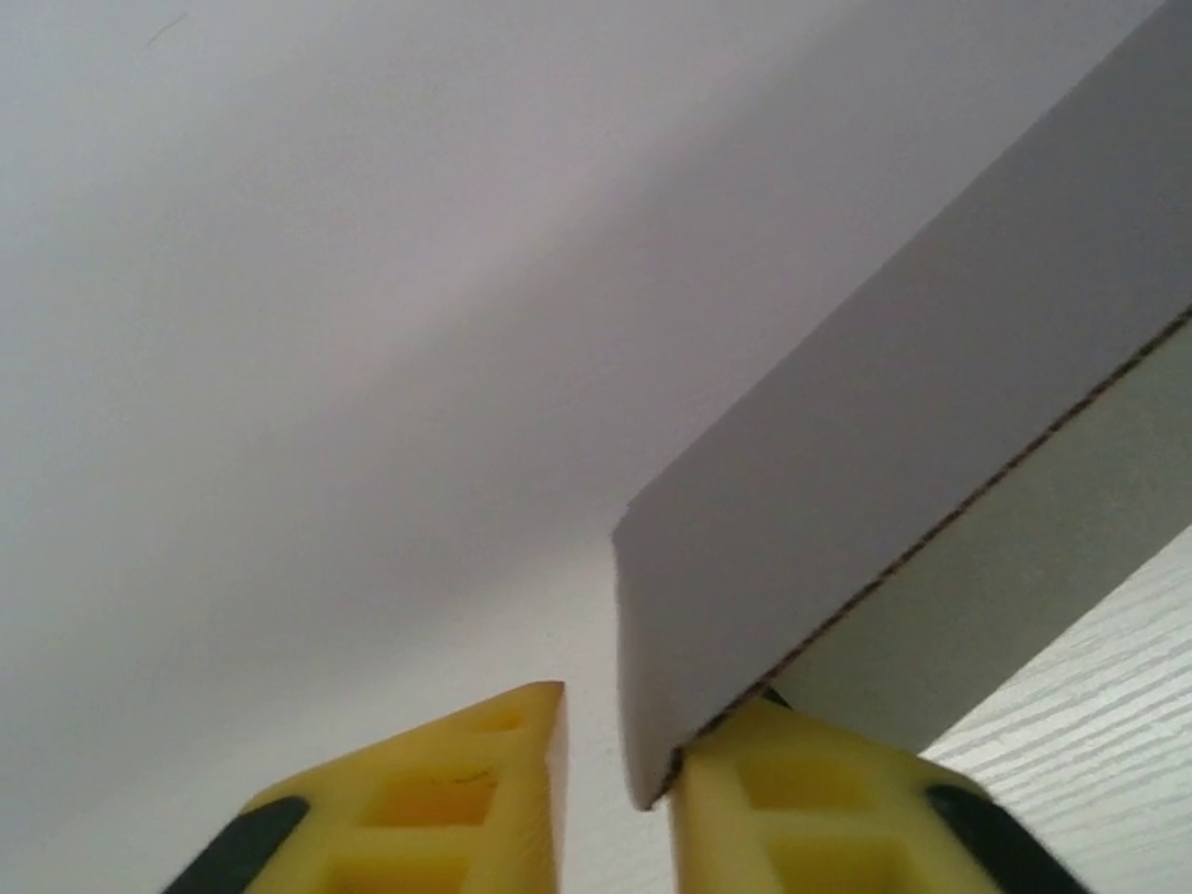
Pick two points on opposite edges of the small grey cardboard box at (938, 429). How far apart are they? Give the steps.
Real size ≈ 9.5 cm
Opposite edges: (832, 316), (1097, 600)
Size in pixels = sqrt((1097 - 832)^2 + (600 - 316)^2) = 388 px
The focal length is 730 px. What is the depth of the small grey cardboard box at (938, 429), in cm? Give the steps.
Distance from the camera = focal length * real size / size in pixels = 730 * 9.5 / 388 = 17.9 cm
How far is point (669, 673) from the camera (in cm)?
8.2
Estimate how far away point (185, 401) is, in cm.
23.7
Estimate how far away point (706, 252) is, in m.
0.20
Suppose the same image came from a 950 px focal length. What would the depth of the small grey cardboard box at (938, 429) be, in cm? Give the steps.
Distance from the camera = focal length * real size / size in pixels = 950 * 9.5 / 388 = 23.3 cm
